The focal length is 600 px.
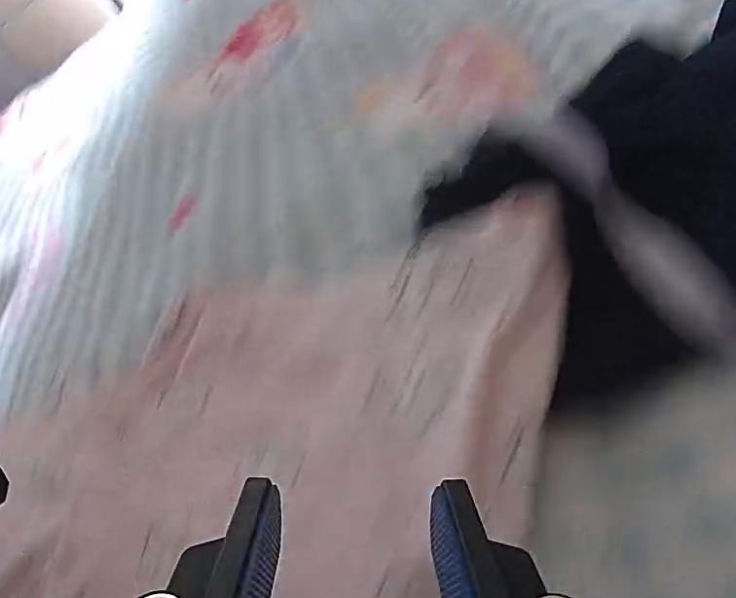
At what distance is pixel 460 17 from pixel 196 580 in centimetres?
53.4

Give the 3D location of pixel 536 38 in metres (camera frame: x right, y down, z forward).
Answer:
(0.130, -0.202, 0.421)

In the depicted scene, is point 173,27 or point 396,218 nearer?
point 396,218

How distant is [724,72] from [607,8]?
0.187 m

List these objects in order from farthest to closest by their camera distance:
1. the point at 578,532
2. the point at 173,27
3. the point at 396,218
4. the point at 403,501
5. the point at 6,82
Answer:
the point at 6,82
the point at 173,27
the point at 396,218
the point at 403,501
the point at 578,532

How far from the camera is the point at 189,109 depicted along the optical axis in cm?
71.3

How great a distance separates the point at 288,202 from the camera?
47.0cm

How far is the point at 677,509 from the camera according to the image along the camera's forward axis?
0.186 m

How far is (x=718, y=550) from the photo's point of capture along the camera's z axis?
6.54 inches

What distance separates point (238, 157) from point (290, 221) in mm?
152

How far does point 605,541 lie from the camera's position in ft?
0.641

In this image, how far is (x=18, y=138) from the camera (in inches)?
40.07

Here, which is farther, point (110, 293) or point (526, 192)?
point (110, 293)

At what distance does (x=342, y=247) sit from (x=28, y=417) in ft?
1.052

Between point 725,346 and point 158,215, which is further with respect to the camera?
point 158,215

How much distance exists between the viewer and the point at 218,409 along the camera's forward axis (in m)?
0.364

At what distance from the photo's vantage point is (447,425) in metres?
0.258

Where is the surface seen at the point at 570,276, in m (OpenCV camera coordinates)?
(0.091, -0.011, 0.260)

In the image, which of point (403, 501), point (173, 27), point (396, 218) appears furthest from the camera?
point (173, 27)

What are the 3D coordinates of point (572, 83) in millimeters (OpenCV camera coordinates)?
(138, -147, 373)

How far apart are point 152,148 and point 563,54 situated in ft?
1.646

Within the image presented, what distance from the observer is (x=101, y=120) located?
0.862 meters
